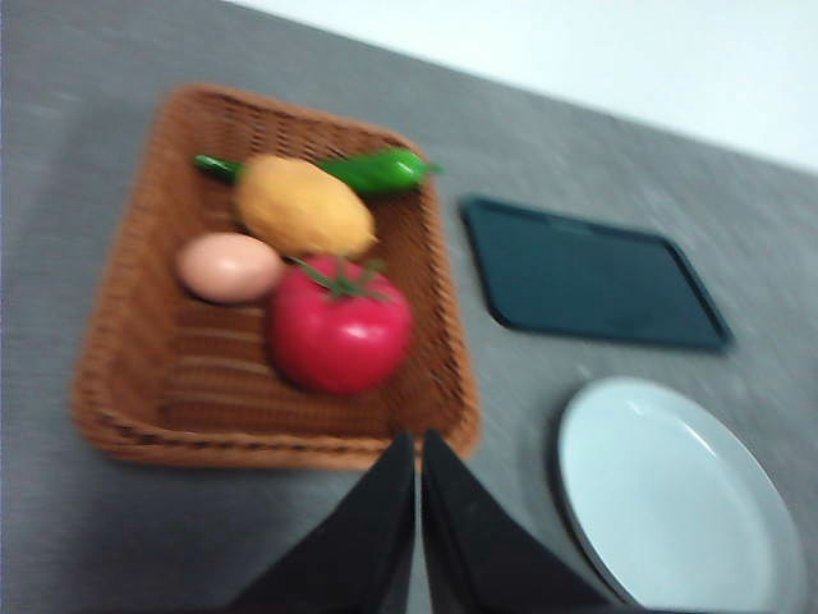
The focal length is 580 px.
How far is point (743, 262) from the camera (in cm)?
69.4
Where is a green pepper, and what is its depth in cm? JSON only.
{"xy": [375, 170], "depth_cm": 42.4}
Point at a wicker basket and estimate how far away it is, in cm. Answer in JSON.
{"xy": [134, 344], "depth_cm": 29.3}
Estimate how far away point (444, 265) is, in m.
0.386
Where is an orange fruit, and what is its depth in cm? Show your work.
Location: (303, 206)
Edge pixels: (238, 174), (367, 250)
Span in the image = sqrt((367 - 238)**2 + (250 - 174)**2) = 150 px
Actual span ~ 9.7 cm
Depth = focal length * actual span / span in the image = 580 * 9.7 / 150 = 37.5 cm
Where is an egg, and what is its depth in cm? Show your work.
Location: (230, 269)
Edge pixels: (230, 233), (230, 303)
Span in the image = 303 - 233 = 70 px
Actual span ~ 4.2 cm
Depth = focal length * actual span / span in the image = 580 * 4.2 / 70 = 34.8 cm
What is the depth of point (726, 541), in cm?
40.4
